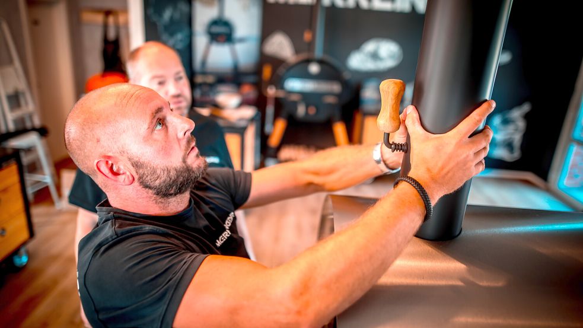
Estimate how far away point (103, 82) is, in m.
3.405
